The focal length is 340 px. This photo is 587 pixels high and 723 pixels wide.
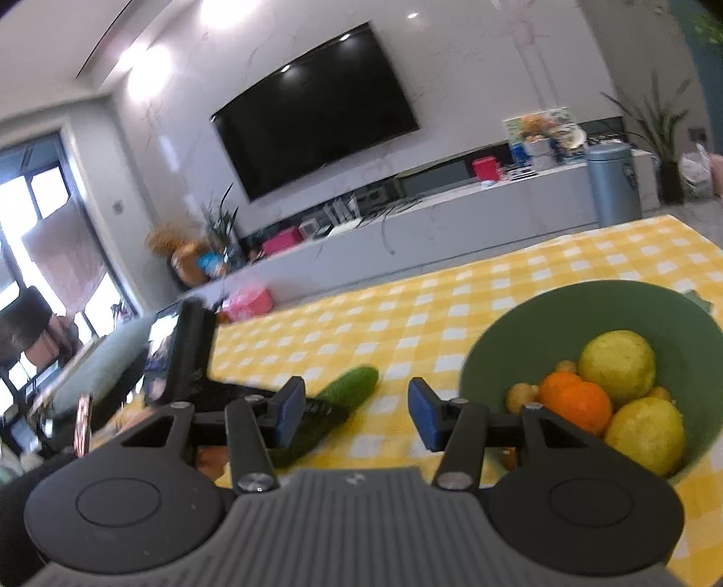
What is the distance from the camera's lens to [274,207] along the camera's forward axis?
7.279 feet

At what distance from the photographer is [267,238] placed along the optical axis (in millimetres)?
2358

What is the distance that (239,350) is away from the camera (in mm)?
662

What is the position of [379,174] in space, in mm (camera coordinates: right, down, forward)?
(130, -750, 1897)

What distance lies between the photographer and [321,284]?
6.792 feet

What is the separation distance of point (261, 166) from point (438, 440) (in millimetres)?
2220

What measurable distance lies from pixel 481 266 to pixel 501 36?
64.49 inches

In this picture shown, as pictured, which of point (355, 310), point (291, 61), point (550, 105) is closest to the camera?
point (355, 310)

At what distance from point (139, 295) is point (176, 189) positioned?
93.5 centimetres

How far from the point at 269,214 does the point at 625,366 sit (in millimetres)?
2319

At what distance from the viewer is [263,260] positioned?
2.146 m

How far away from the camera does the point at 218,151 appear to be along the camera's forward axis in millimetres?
2126

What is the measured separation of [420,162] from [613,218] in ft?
3.587

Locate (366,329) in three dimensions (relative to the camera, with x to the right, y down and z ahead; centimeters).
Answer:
(1.4, 4.3, 52.0)

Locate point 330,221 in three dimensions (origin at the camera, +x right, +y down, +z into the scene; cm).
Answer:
(-16.9, -50.3, 210.0)

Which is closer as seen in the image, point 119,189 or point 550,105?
point 550,105

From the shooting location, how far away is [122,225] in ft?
7.772

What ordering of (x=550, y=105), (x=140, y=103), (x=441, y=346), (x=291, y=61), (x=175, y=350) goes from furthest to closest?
(x=140, y=103) > (x=291, y=61) > (x=550, y=105) > (x=441, y=346) > (x=175, y=350)

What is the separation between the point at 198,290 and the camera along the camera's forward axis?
2432mm

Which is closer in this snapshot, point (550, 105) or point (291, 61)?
point (550, 105)

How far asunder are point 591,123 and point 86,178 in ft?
12.111

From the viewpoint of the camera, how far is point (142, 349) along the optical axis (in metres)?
0.878

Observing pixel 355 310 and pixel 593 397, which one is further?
pixel 355 310
